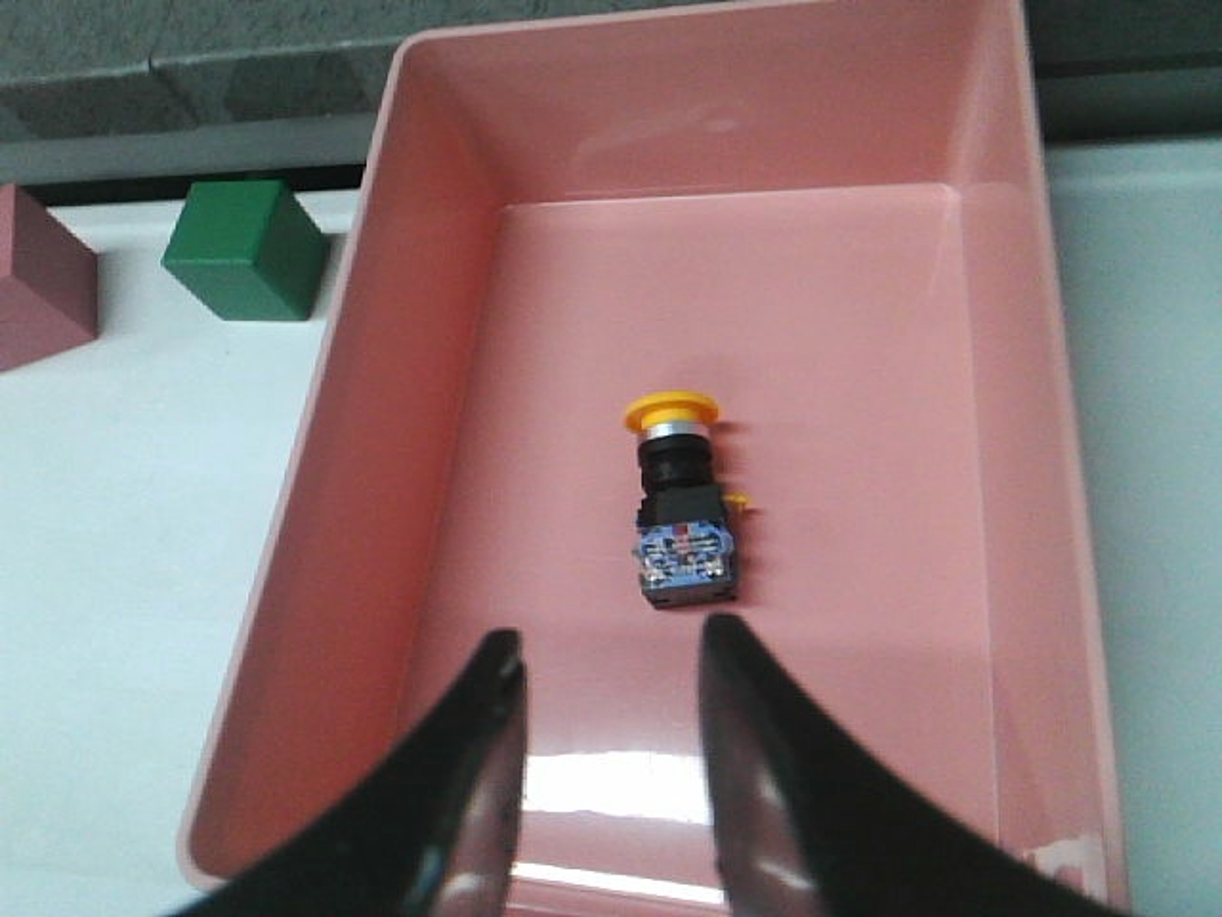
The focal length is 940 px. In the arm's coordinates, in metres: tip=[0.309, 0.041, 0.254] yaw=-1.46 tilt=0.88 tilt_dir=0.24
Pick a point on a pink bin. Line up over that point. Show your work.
Pink bin: pixel (774, 209)
Spot straight below the gripper: (739, 865)
Gap right in the picture ≈ 0.039 m
Gap up in the picture ≈ 0.272 m
Picture right, in the arm's axes = (cos(yaw), sin(yaw)) = (cos(-1.46), sin(-1.46)) = (0.111, -0.994)
Picture up, in the arm's axes = (-sin(yaw), cos(yaw)) = (0.994, 0.111)
Move = gap right * picture right + gap up * picture up = 0.039 * (0.111, -0.994) + 0.272 * (0.994, 0.111) = (0.275, -0.009) m
Goal = tip + move = (0.309, 0.041) + (0.275, -0.009) = (0.584, 0.032) m
Length of the move = sqrt(0.275^2 + (-0.009)^2) = 0.275 m
Lined up before moving (within 0.02 m)? 0.275 >= 0.02, so no
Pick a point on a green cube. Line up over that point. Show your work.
Green cube: pixel (243, 249)
Spot straight below the gripper: (739, 865)
Gap right in the picture ≈ -0.198 m
Gap up in the picture ≈ 0.254 m
Picture right, in the arm's axes = (cos(yaw), sin(yaw)) = (cos(-1.46), sin(-1.46)) = (0.111, -0.994)
Picture up, in the arm's axes = (-sin(yaw), cos(yaw)) = (0.994, 0.111)
Move = gap right * picture right + gap up * picture up = -0.198 * (0.111, -0.994) + 0.254 * (0.994, 0.111) = (0.230, 0.225) m
Goal = tip + move = (0.309, 0.041) + (0.230, 0.225) = (0.539, 0.266) m
Length of the move = sqrt(0.230^2 + 0.225^2) = 0.322 m
Lined up before moving (within 0.02 m)? 0.322 >= 0.02, so no
